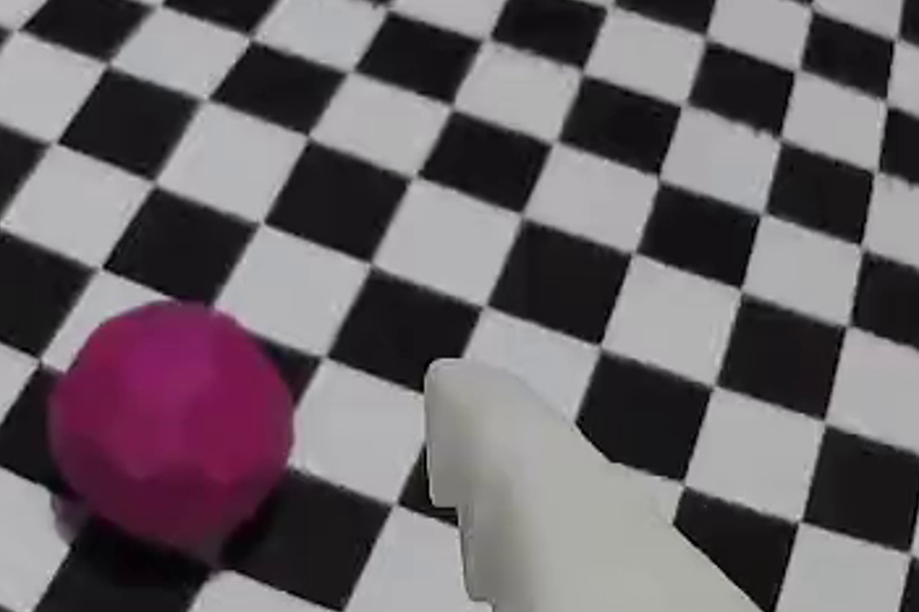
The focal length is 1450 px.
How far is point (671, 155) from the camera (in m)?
0.255
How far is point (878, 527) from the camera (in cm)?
20.4
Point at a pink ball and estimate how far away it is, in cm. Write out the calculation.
Position in the image: (168, 425)
Edges: (78, 354), (266, 500)
Apparent size = √((266 - 78)² + (500 - 354)²) = 238 px
Actual size ≈ 3.2 cm
Depth = focal length × actual size / apparent size = 1450 × 3.2 / 238 = 19.5 cm
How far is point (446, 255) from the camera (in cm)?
23.8
